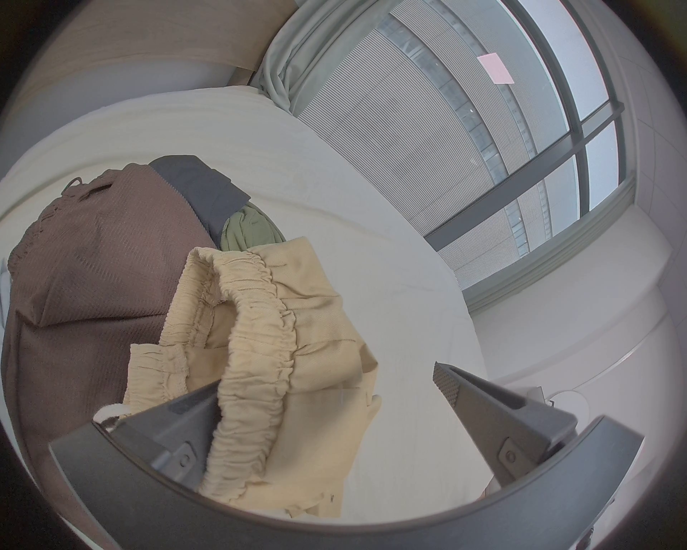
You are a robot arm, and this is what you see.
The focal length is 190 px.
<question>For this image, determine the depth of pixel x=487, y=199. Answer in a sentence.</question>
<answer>From where the picture was taken, pixel x=487, y=199 is about 108.7 centimeters away.</answer>
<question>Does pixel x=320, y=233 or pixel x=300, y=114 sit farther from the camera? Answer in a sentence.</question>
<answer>In terms of distance to the camera, between pixel x=320, y=233 and pixel x=300, y=114 the larger belongs to pixel x=300, y=114.</answer>
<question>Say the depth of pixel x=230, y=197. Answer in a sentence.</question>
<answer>By my estimate, pixel x=230, y=197 is 21.2 centimeters from the camera.</answer>
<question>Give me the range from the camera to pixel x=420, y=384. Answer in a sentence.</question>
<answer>The estimated depth of pixel x=420, y=384 from the camera is 37.2 centimeters.</answer>
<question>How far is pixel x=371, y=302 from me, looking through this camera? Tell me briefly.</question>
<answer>Pixel x=371, y=302 sits 39.2 centimeters from the camera.</answer>
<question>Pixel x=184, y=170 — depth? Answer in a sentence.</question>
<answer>Seen from the camera, pixel x=184, y=170 lies at a depth of 16.5 centimeters.</answer>
